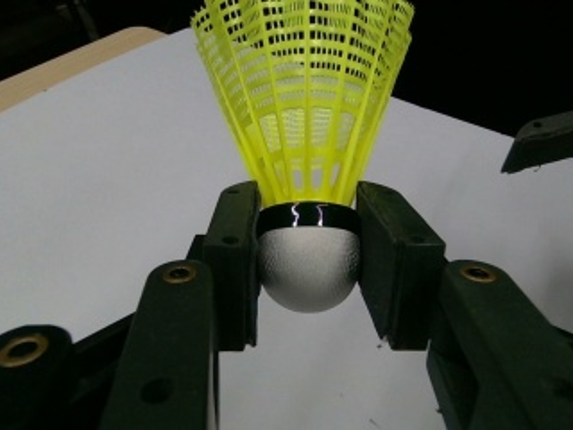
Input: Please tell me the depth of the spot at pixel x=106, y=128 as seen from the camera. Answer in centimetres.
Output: 33.2
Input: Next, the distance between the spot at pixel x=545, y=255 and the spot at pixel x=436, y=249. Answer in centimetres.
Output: 24.0
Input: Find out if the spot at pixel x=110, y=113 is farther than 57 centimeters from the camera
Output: no
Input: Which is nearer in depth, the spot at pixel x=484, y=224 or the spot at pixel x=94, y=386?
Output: spot at pixel x=94, y=386
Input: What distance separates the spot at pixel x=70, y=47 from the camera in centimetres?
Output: 102.7
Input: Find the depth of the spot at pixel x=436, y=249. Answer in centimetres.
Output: 7.3
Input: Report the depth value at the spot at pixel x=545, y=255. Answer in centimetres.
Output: 26.2
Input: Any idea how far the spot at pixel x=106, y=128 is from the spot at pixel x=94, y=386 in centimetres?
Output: 31.3
